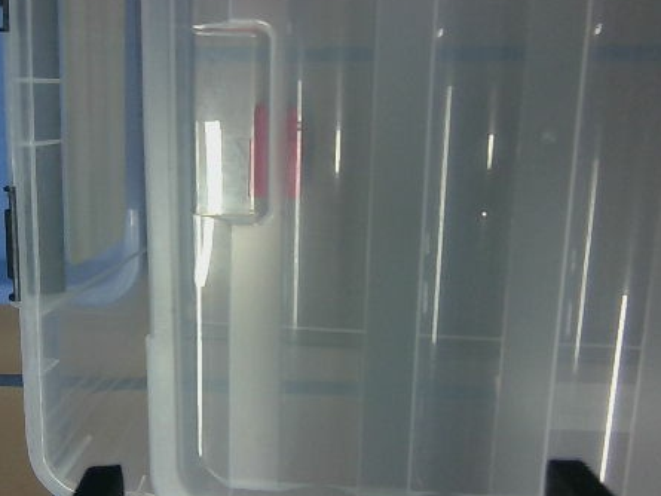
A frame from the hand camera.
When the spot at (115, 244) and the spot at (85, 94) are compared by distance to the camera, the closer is the spot at (85, 94).
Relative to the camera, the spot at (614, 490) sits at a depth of 0.30 m.
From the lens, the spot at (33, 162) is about 0.28 m away.
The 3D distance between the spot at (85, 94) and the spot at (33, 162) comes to 0.06 m.
